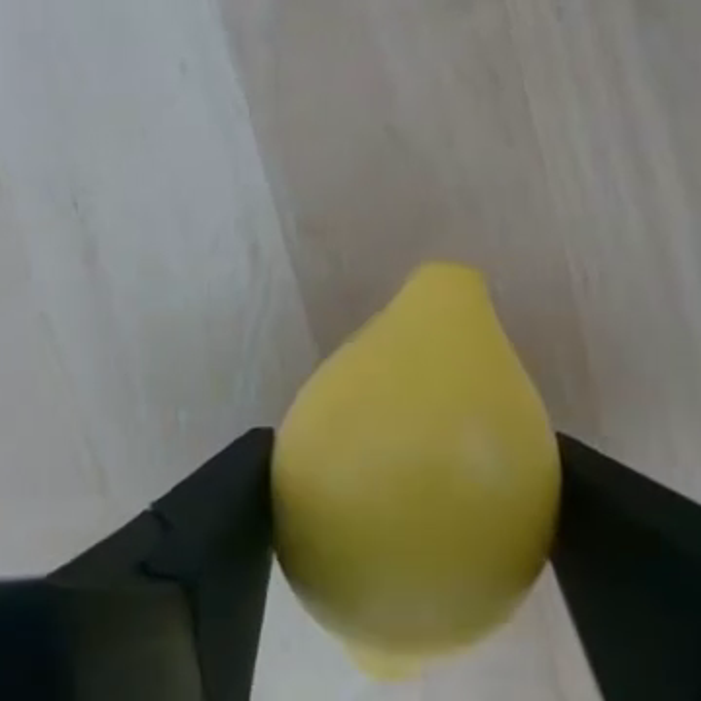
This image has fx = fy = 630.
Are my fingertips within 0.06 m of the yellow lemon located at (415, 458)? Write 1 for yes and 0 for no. 1
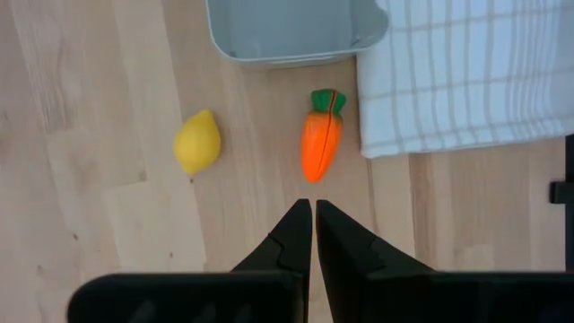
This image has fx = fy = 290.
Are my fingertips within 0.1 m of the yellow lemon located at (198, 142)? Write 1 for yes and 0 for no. 0
